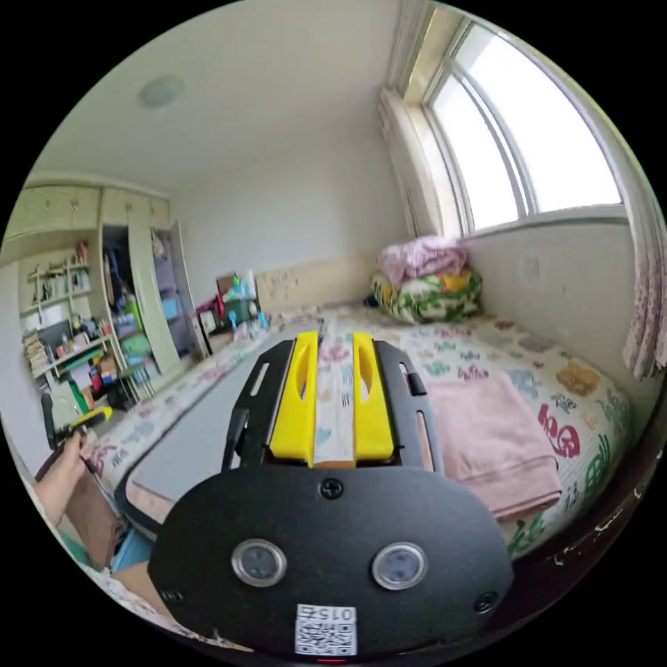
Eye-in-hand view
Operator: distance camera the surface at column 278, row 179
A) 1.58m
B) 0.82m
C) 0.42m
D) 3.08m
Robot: D) 3.08m
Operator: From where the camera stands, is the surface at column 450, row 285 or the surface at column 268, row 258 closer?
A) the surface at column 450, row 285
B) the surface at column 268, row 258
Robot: A) the surface at column 450, row 285
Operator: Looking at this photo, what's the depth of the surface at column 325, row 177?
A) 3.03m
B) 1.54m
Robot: A) 3.03m
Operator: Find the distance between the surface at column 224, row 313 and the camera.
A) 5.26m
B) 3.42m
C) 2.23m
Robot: B) 3.42m
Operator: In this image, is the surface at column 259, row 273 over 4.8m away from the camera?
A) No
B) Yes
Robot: A) No
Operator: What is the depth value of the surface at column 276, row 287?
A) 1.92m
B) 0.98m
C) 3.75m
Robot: C) 3.75m
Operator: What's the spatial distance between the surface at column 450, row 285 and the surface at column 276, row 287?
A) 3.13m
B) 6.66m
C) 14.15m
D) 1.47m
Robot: A) 3.13m
